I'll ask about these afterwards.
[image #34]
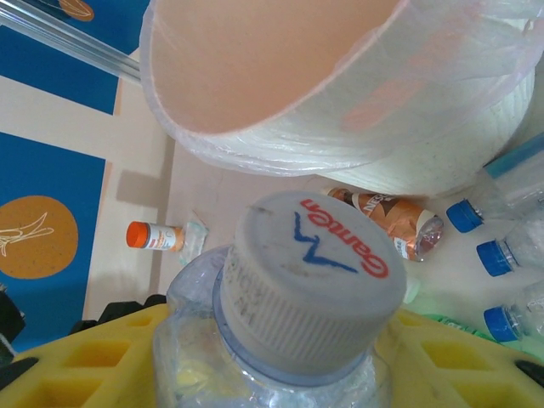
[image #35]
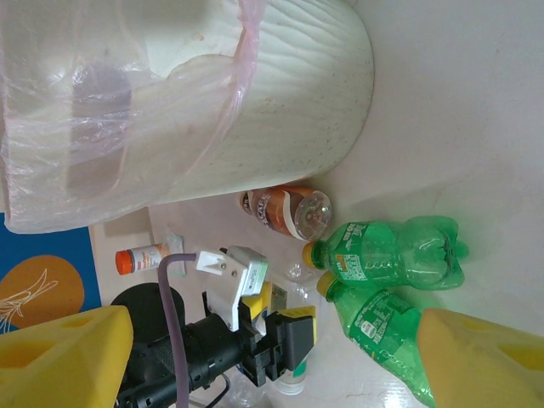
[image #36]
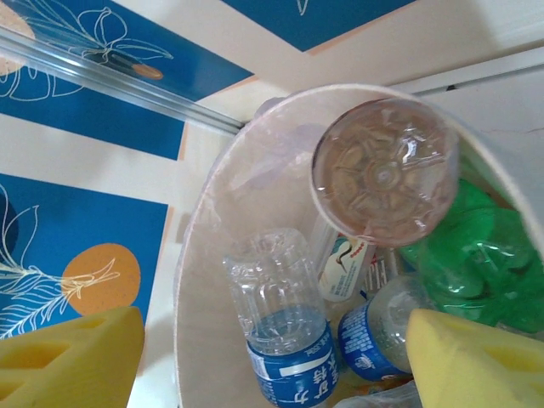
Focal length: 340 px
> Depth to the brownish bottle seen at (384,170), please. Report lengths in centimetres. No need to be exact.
12 cm
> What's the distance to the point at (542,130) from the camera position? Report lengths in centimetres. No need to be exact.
35 cm
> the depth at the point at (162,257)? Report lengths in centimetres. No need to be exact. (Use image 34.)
76 cm
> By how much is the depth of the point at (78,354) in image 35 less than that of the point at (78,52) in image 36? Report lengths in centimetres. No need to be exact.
55 cm
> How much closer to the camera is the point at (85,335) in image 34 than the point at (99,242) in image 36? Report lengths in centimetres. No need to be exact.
64 cm
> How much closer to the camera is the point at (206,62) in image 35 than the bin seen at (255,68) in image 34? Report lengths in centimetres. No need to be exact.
15 cm
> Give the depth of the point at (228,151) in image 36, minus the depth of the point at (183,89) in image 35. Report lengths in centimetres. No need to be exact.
6 cm
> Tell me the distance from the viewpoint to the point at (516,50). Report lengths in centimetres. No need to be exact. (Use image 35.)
24 cm
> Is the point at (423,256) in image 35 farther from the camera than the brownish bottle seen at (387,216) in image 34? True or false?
false
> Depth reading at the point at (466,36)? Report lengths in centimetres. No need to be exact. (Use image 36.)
39 cm
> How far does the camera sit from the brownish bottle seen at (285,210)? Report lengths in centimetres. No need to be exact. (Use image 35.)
36 cm
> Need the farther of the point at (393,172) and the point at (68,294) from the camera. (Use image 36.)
the point at (68,294)
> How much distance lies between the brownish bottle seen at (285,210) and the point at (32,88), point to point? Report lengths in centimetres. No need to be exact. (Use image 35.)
25 cm
